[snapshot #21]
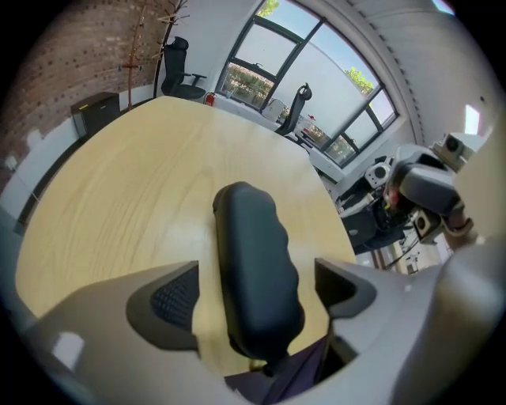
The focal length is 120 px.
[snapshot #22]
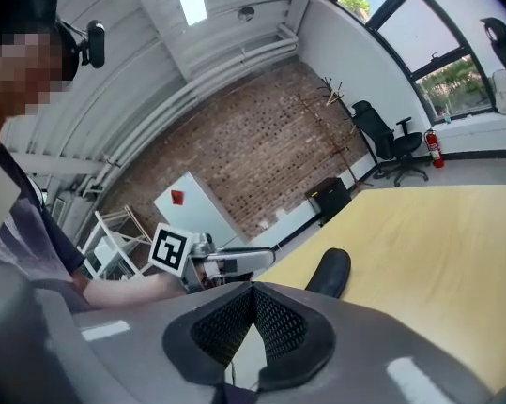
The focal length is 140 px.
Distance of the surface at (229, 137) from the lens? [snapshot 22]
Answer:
1843 millimeters
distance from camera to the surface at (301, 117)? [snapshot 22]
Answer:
1874 millimeters
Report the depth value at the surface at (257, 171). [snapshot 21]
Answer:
211 millimeters
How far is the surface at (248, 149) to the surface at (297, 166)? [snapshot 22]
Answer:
728 millimeters
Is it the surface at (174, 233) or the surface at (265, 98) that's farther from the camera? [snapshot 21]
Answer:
the surface at (265, 98)
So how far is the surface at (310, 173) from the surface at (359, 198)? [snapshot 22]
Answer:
1565 millimeters
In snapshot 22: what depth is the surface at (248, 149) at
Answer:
1870 millimeters
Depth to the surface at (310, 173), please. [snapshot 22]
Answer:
1948 millimeters
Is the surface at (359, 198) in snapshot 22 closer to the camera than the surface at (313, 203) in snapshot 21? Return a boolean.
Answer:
false
